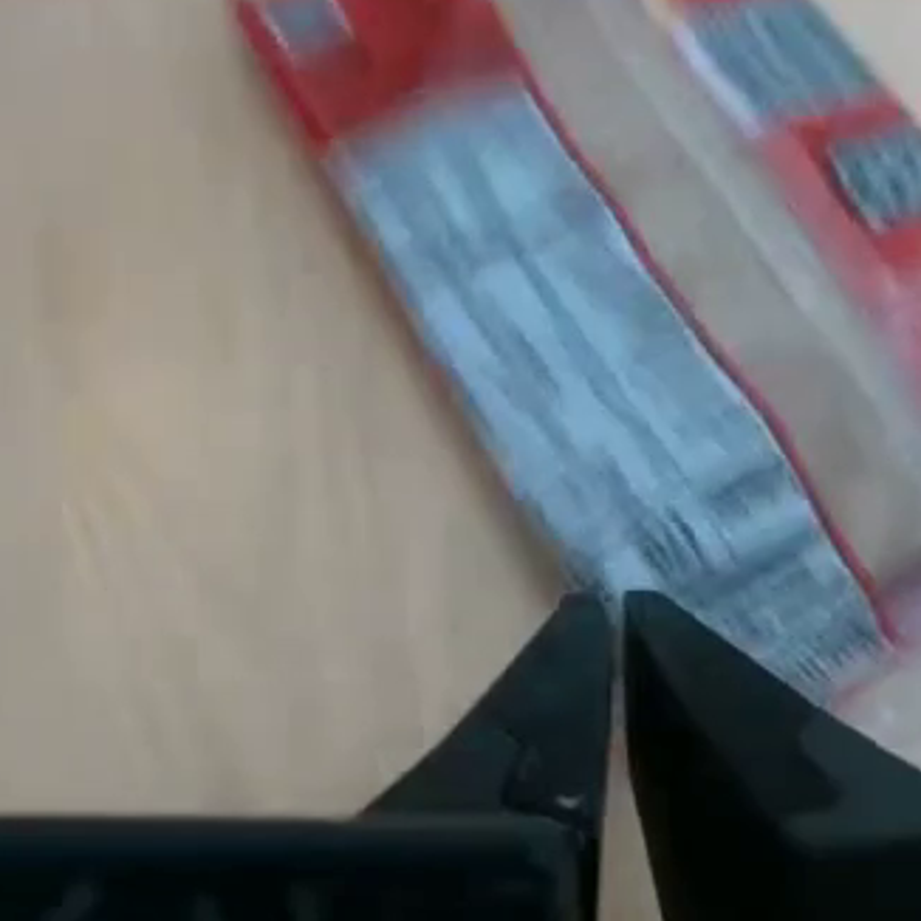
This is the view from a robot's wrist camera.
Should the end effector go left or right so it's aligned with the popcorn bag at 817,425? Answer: Right, judging by the image.
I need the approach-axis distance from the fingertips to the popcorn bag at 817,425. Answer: 3.7 centimeters forward.
